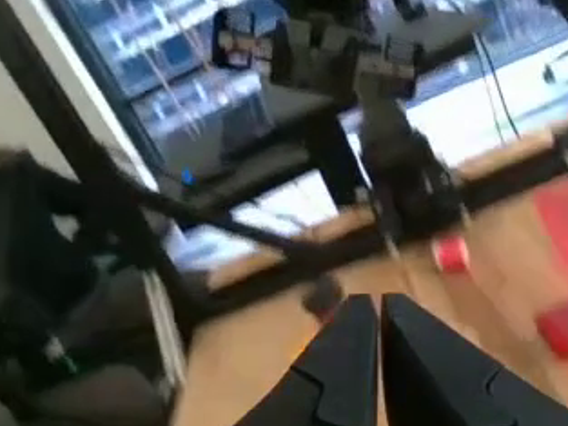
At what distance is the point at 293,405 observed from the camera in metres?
0.065

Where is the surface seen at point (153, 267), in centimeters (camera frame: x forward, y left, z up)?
(81.5, 17.6, -7.4)

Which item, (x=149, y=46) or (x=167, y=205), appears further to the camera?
(x=149, y=46)

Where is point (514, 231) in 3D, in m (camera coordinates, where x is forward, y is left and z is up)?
(0.703, -0.284, -0.022)

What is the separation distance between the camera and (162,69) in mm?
3345

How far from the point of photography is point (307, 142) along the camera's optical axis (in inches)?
44.57

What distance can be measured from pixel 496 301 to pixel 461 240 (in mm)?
143

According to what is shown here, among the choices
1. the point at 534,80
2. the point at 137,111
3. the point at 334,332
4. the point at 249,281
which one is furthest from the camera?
the point at 137,111

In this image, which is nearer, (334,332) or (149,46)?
(334,332)

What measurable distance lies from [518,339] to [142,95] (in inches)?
123.29

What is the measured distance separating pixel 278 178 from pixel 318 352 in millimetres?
1063

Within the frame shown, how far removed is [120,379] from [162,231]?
0.929 ft

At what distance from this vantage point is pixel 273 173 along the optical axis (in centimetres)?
113.2

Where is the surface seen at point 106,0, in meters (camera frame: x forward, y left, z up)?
(3.189, 0.939, 1.129)

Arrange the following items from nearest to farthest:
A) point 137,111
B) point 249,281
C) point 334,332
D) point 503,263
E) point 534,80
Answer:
point 334,332 → point 503,263 → point 249,281 → point 534,80 → point 137,111

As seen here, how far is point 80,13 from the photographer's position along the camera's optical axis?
10.544ft

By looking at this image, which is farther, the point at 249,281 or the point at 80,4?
the point at 80,4

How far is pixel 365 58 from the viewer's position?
19.94 inches

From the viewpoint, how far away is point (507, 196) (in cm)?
77.6

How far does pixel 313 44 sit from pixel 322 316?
0.848ft

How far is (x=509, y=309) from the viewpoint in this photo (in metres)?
0.593

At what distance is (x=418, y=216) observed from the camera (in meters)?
0.788

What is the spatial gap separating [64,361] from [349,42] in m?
0.684
